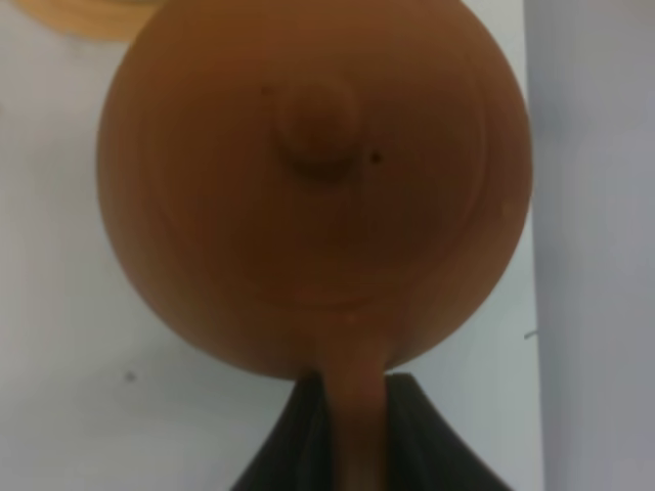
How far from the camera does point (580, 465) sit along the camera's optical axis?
35.0 cm

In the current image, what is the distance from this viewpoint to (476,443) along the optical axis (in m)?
0.300

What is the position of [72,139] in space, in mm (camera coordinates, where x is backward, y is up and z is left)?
(-167, 28, 68)

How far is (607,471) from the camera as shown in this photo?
1.149 ft

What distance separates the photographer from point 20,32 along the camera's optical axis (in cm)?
15.7

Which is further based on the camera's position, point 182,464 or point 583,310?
point 583,310

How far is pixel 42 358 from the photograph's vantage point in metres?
0.167

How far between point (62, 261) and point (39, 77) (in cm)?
4.8

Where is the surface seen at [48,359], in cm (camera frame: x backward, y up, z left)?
(-16.8, -3.0, 7.5)

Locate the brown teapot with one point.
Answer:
(312,183)

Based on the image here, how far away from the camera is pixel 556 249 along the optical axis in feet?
1.062

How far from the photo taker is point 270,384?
21.4 centimetres

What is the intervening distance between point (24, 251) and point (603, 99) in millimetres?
281

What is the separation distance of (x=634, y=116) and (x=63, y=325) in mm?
292

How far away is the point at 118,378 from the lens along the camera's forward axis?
181mm

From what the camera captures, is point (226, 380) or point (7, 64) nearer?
point (7, 64)

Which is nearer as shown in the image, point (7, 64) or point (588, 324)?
point (7, 64)

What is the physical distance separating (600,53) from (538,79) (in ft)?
0.142
